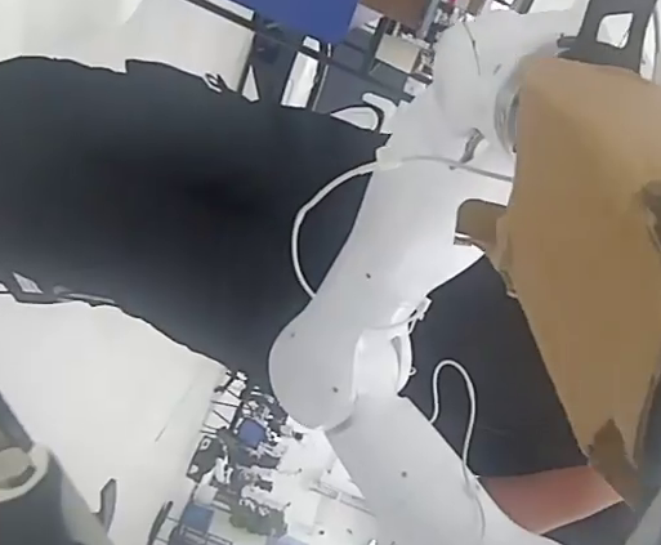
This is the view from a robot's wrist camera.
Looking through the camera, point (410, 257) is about 480 mm away.
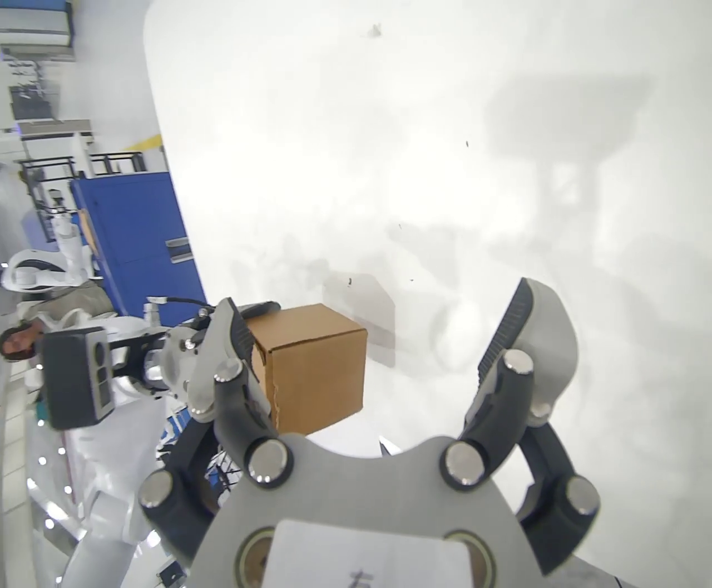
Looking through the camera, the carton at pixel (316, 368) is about 207 mm away.
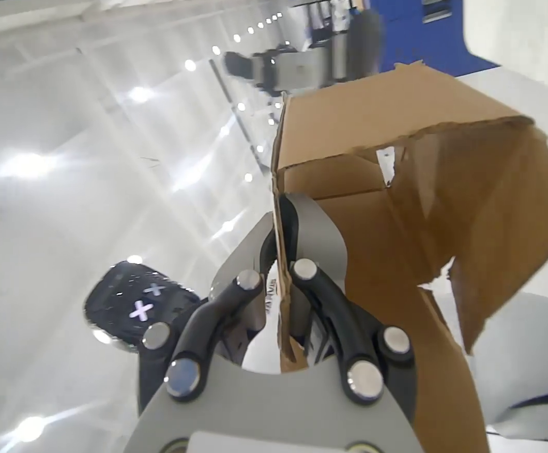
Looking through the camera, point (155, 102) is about 3890 mm away.
